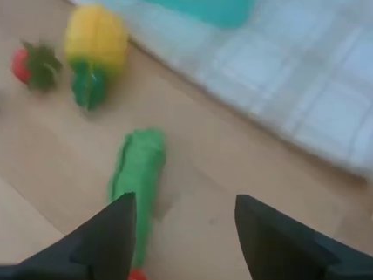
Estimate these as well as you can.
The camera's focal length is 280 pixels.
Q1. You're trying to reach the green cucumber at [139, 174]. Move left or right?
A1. left

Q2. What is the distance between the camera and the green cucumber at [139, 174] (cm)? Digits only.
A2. 17.6

